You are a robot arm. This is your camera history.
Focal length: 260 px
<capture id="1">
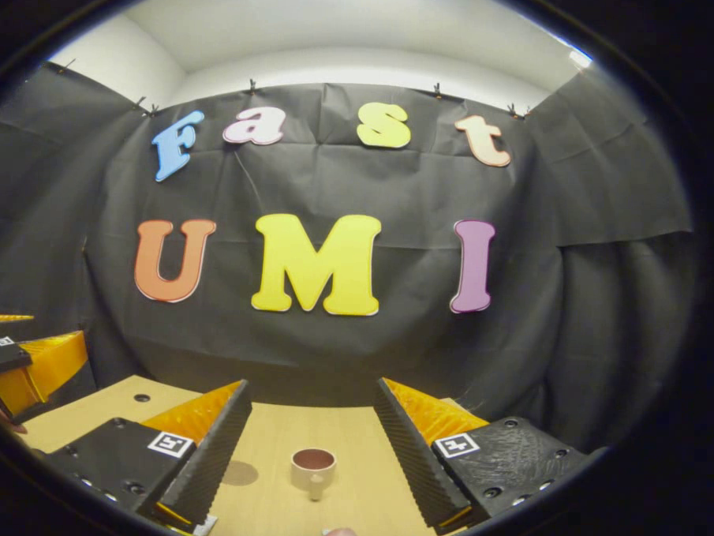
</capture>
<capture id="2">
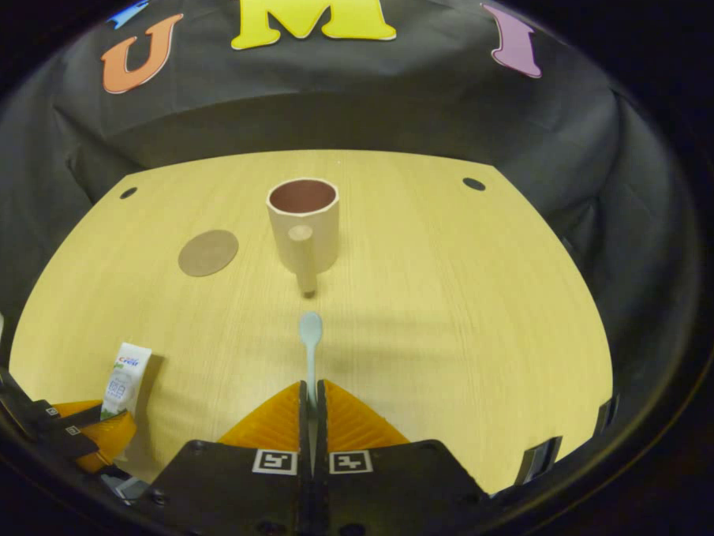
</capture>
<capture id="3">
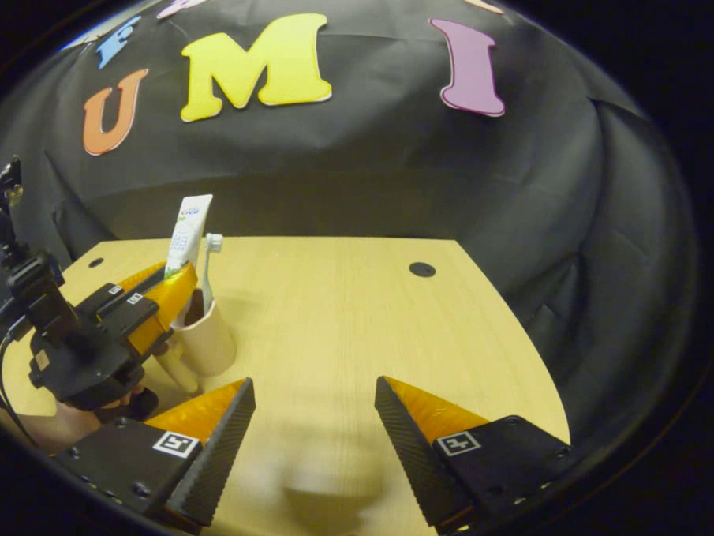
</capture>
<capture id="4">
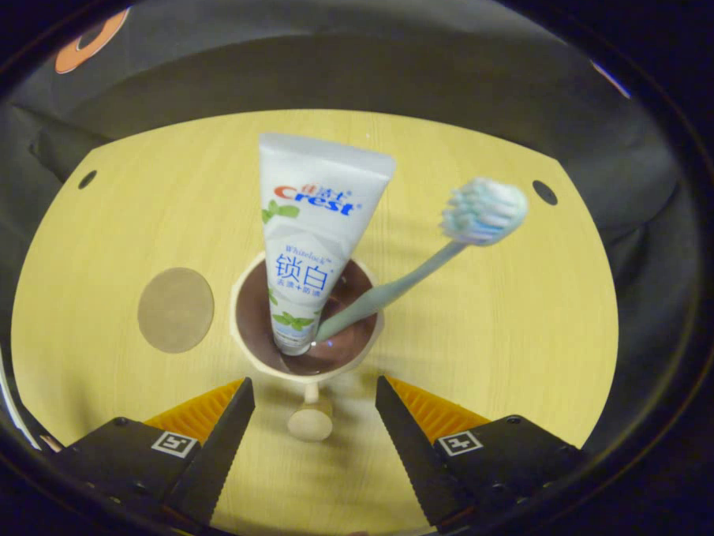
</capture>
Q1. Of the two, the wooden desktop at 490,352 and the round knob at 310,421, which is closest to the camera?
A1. The round knob is closest.

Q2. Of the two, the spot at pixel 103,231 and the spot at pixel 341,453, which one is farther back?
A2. The more distant is the spot at pixel 103,231.

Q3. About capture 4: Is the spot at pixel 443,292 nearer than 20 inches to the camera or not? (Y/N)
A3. Y

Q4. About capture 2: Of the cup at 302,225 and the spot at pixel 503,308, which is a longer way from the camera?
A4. The spot at pixel 503,308, by depth.

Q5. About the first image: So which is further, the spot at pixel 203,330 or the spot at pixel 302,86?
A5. The spot at pixel 302,86 is further away.

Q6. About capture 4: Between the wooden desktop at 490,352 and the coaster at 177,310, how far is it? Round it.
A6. Around 12 inches.

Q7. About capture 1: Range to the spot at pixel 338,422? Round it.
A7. That's 23 inches.

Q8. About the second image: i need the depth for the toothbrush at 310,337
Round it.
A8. Roughly 6 inches.

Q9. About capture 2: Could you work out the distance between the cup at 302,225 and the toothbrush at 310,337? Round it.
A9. That's roughly 5 inches.

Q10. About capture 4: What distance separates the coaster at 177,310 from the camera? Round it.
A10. Around 7 inches.

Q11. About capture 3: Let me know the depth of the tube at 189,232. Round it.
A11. That's 8 inches.

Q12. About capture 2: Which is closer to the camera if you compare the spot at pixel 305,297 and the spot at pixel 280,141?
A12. That would be the spot at pixel 305,297.

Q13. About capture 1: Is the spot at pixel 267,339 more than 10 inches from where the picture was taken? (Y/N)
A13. Y

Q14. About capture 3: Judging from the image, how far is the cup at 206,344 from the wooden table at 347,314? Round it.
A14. Roughly 8 inches in a straight line.

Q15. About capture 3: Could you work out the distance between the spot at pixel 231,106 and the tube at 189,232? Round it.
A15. Around 16 inches.

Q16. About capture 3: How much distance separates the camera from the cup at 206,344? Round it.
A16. Approximately 9 inches.

